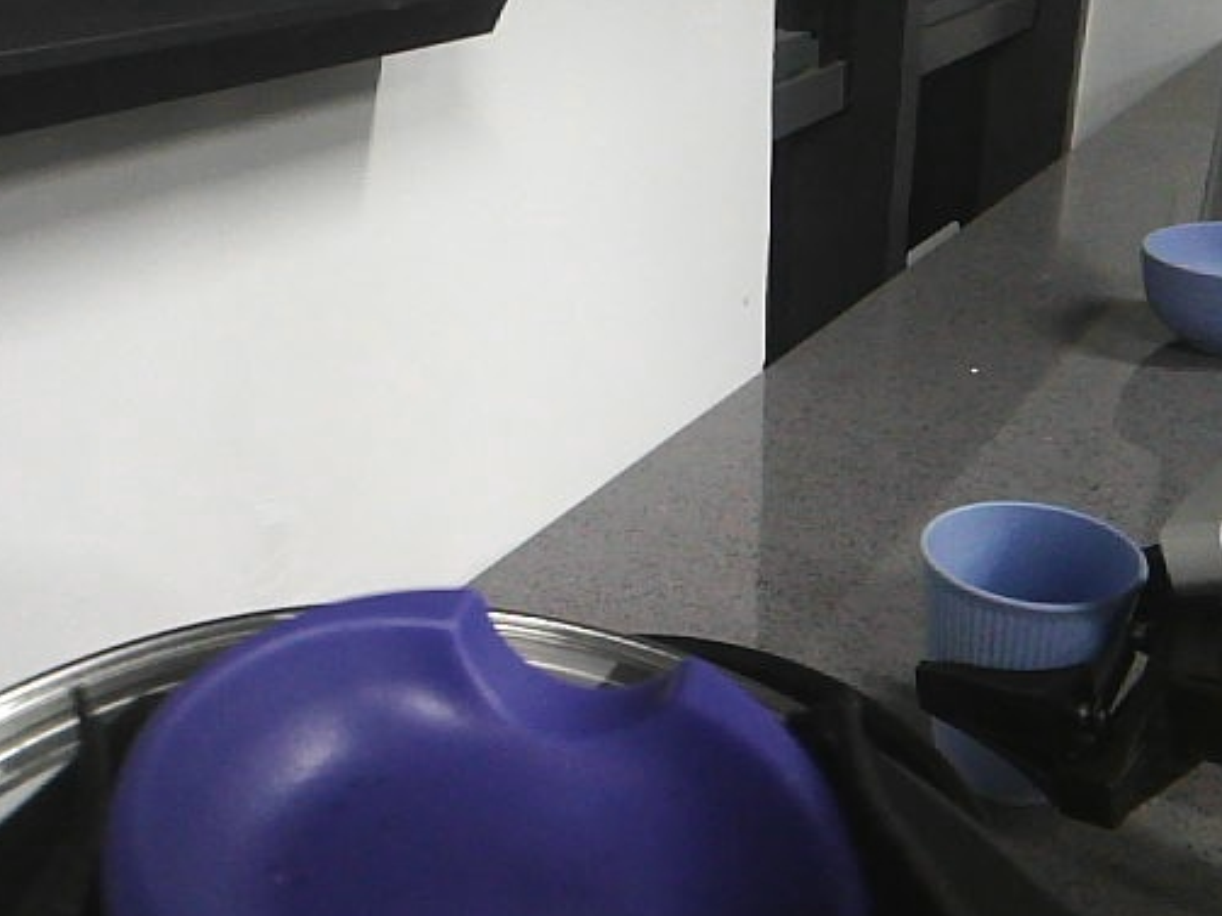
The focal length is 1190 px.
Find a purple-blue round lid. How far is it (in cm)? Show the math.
Location: (404, 854)
Endpoints: (108, 834), (846, 834)
Span in pixels = 846 - 108 = 738 px
Physical span ~ 5.2 cm
Distance from the camera = focal length * physical span / span in pixels = 1190 * 5.2 / 738 = 8.4 cm
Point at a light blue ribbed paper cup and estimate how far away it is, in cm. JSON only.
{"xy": [1031, 581], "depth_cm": 49.7}
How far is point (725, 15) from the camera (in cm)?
75.6
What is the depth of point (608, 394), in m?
0.762
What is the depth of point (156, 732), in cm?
9.1
